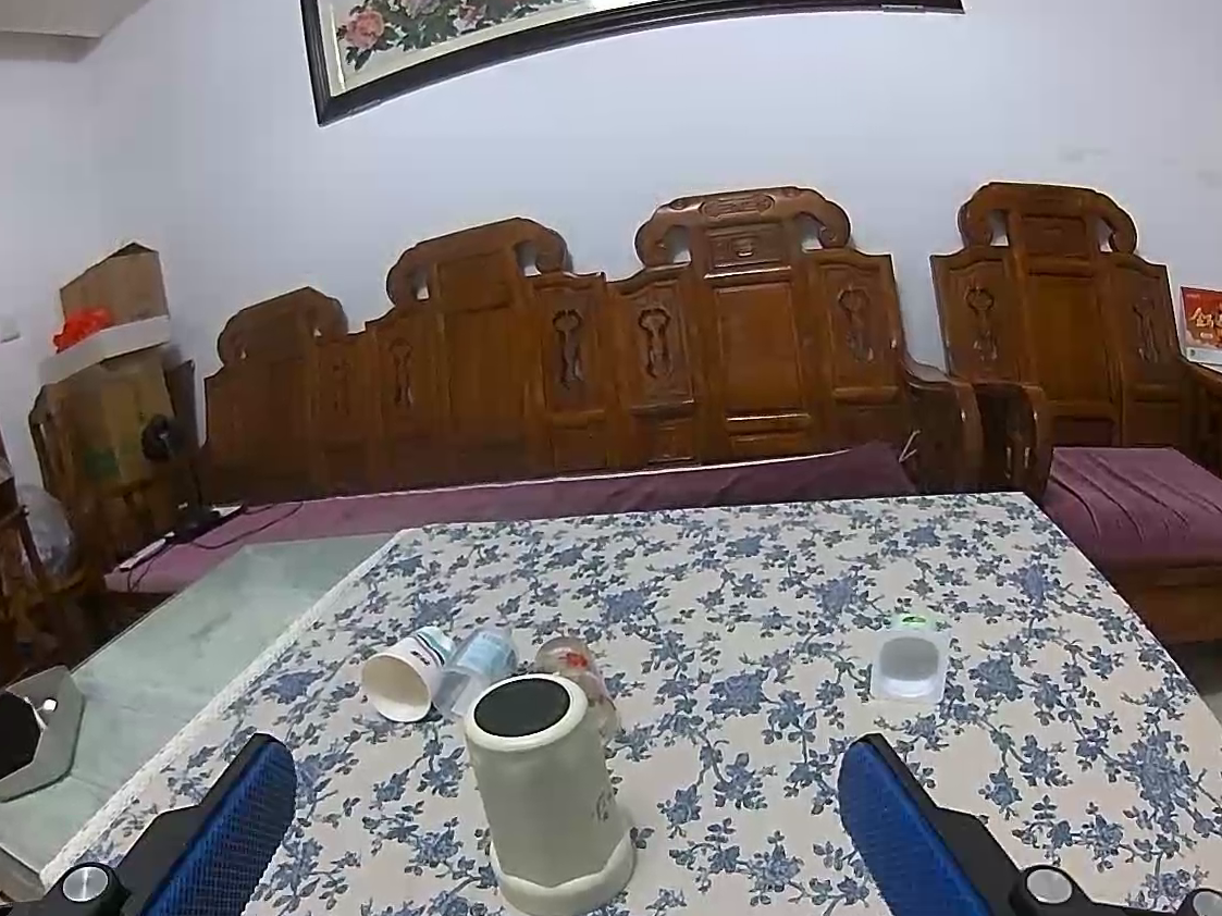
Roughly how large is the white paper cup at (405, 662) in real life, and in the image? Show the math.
Physical span: about 8.9 cm
Opposite edges: (385, 717), (418, 630)
Apparent span = sqrt((418 - 385)^2 + (717 - 630)^2) = 93 px
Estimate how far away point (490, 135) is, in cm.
152.2
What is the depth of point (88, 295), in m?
1.81
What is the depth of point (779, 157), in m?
1.35
